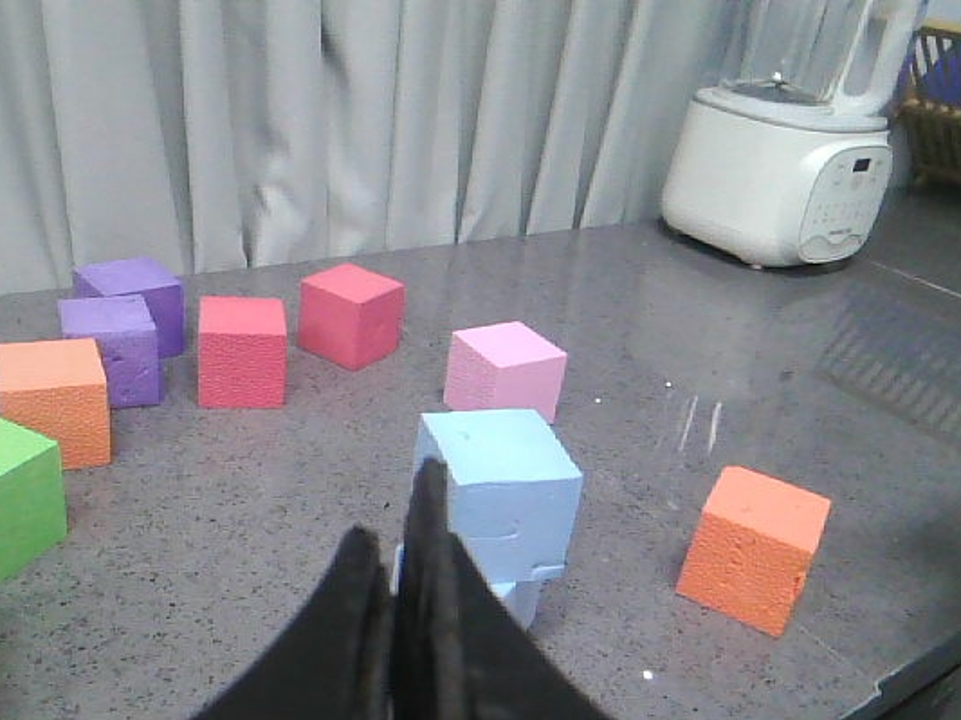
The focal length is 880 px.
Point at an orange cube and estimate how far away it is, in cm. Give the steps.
Position in the image: (759, 527)
Edge pixels: (729, 614), (777, 480)
Apparent size = sqrt((777 - 729)**2 + (614 - 480)**2) = 142 px
True size ~ 8.1 cm
Depth = focal length * true size / apparent size = 880 * 8.1 / 142 = 50.2 cm
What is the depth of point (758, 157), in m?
0.976
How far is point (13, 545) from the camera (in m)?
0.457
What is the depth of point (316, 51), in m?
0.807
